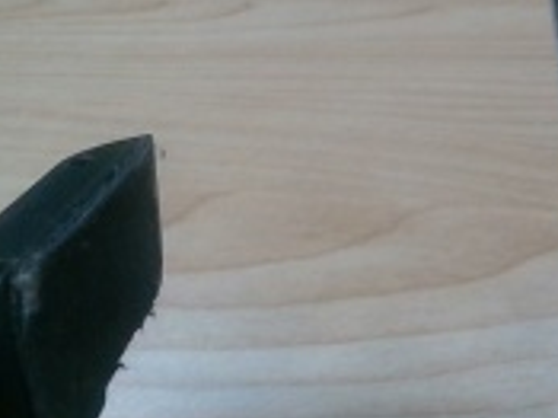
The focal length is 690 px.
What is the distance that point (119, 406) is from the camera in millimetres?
148

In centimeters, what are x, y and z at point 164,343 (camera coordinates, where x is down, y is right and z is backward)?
(2.9, -2.4, -15.7)

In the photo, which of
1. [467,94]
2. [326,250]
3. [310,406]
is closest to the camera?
[310,406]

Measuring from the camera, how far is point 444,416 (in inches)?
5.32

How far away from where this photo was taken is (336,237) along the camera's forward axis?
0.17 meters

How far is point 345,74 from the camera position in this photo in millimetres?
217

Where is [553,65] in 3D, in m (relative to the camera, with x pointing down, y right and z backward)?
(-0.045, 0.086, -0.207)

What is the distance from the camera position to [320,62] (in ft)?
0.73

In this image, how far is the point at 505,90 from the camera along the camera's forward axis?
201 mm

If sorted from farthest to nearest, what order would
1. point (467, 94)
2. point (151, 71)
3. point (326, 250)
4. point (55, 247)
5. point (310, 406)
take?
point (151, 71), point (467, 94), point (326, 250), point (310, 406), point (55, 247)

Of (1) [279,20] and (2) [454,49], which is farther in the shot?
(1) [279,20]

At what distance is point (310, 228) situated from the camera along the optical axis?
0.17 metres

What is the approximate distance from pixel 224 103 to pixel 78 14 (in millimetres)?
87

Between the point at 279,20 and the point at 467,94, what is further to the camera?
the point at 279,20

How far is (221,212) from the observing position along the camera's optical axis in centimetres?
18.2

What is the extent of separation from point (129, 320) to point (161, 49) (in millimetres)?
165

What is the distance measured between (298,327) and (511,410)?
4.8 cm

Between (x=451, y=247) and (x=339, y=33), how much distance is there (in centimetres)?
10.2

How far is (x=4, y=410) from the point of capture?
72 millimetres

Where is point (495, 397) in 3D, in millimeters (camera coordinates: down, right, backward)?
(37, 43, -136)

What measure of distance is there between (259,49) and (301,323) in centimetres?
11.1

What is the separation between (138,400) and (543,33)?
0.549 feet

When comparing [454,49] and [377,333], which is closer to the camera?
[377,333]
